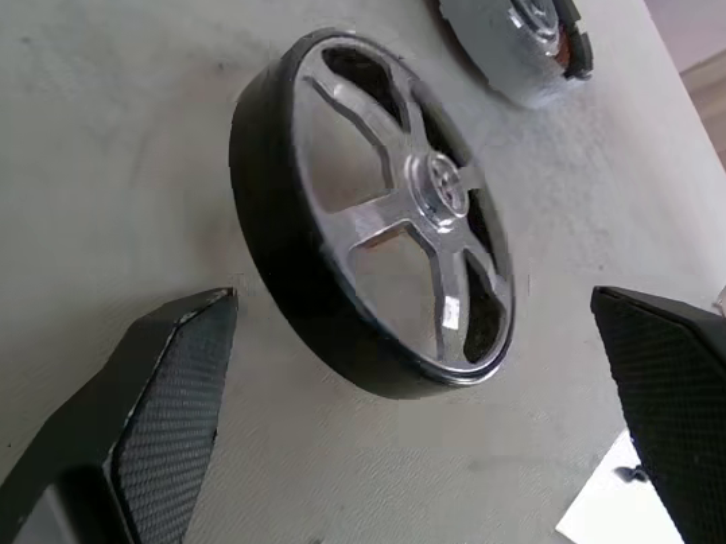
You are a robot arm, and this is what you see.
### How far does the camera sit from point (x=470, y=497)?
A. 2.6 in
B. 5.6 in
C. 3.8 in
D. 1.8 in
B

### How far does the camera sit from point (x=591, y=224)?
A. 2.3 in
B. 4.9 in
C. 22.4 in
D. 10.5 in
D

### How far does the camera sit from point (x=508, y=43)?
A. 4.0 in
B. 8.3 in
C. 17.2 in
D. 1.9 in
B

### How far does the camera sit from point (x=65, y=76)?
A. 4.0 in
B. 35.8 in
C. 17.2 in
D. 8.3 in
A

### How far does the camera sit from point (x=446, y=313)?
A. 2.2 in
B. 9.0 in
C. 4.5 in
C

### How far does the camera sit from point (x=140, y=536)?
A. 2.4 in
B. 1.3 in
A

